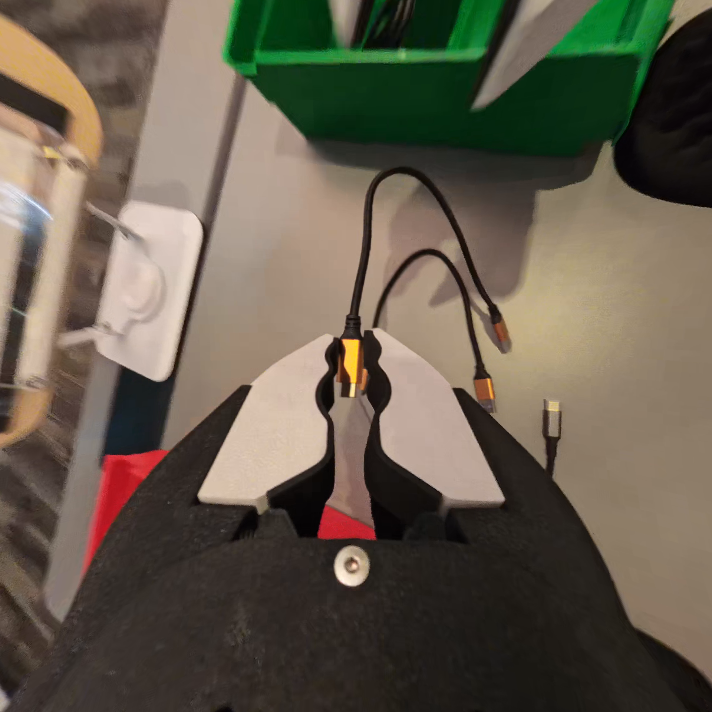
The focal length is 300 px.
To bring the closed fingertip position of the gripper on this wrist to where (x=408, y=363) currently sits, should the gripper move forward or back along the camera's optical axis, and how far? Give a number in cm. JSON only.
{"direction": "back", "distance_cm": 3.7}

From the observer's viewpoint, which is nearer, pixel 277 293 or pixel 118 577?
pixel 118 577

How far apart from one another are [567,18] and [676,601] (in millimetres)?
337

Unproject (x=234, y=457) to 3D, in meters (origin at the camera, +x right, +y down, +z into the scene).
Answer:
(-0.029, 0.024, 0.072)

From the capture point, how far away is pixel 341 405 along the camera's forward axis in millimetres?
308

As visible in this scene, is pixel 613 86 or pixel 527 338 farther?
pixel 527 338

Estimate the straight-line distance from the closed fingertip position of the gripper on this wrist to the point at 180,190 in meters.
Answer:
0.404

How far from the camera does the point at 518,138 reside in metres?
0.228

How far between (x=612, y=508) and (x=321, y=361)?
0.262 m

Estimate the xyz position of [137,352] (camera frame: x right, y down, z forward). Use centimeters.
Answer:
(-30.5, -0.5, 41.7)

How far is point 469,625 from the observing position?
43 millimetres

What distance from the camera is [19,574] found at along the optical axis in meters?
1.926

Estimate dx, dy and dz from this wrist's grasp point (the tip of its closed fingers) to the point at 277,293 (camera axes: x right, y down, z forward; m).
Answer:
(-0.088, -0.062, 0.194)

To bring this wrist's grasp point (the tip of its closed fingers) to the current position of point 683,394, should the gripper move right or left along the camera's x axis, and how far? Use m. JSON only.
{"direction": "right", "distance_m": 0.233}

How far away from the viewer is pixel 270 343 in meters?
0.340

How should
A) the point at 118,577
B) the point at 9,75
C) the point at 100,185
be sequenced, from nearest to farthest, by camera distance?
1. the point at 118,577
2. the point at 9,75
3. the point at 100,185

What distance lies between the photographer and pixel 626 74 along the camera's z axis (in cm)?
15.4

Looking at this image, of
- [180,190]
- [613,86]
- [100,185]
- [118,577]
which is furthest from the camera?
[100,185]

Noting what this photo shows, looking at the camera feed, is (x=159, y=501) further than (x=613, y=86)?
No

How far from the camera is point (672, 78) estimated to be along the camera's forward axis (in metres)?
0.203

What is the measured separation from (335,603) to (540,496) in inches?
1.86

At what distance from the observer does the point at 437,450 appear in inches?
2.92

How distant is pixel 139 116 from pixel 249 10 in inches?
73.98

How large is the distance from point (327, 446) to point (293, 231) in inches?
12.17

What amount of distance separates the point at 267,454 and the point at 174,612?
3.2 centimetres

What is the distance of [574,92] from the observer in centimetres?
17.3

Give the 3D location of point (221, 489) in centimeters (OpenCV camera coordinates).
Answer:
(-2.9, 2.9, 6.4)
